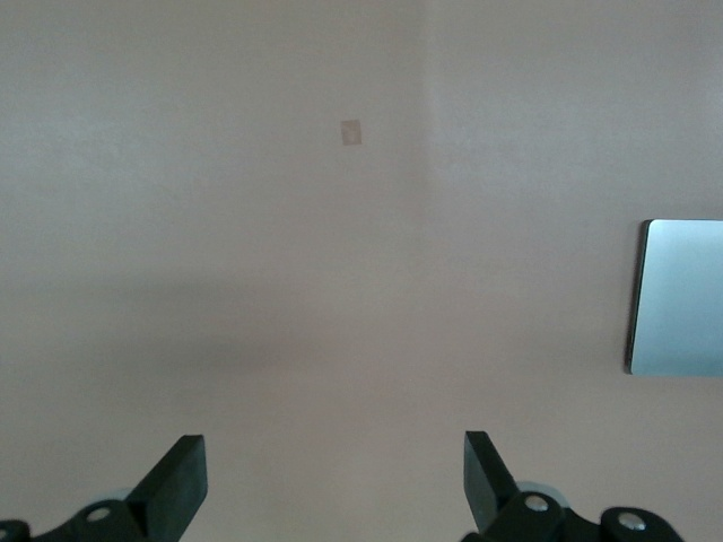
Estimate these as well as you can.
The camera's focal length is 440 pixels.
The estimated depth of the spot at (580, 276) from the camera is 56.7 centimeters.
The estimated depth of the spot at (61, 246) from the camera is 55.1 centimeters.
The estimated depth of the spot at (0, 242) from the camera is 54.9 centimeters.
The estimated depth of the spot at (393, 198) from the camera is 54.6 centimeters.
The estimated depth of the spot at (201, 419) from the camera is 59.2 centimeters.
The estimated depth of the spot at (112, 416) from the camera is 59.0 centimeters.
